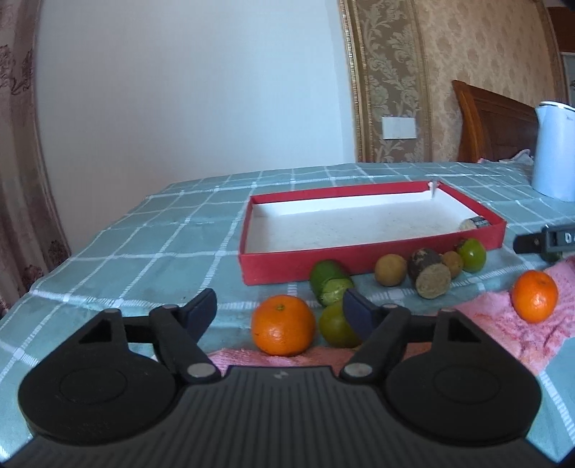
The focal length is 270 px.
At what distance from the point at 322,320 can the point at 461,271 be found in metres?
0.165

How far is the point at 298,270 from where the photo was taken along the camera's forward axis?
236mm

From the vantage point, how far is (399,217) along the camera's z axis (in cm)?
35.6

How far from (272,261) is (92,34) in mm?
1112

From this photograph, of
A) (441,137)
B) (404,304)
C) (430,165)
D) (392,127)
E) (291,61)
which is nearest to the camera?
(404,304)

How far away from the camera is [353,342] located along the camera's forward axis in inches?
6.07

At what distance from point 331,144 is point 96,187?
3.002 feet

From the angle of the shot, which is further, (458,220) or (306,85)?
(306,85)

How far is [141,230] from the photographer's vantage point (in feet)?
1.360

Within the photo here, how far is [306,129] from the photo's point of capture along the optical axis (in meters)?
0.950

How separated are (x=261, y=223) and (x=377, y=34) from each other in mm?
936

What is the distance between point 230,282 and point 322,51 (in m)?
0.965

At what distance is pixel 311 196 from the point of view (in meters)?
0.401

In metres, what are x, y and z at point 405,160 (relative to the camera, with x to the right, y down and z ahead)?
(0.512, -0.276, 0.990)

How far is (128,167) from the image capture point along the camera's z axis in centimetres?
84.3

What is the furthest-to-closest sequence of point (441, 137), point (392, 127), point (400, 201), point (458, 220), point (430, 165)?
point (441, 137) → point (392, 127) → point (430, 165) → point (400, 201) → point (458, 220)

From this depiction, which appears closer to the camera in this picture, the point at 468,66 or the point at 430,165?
the point at 430,165

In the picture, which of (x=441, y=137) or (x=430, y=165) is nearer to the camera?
(x=430, y=165)

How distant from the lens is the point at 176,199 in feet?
1.900

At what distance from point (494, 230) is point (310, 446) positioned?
0.309m

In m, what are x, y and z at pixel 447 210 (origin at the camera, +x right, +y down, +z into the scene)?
(0.262, -0.029, 0.363)

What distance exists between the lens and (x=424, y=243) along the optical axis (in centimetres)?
22.8

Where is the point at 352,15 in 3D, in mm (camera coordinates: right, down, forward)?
(264, -783, 733)
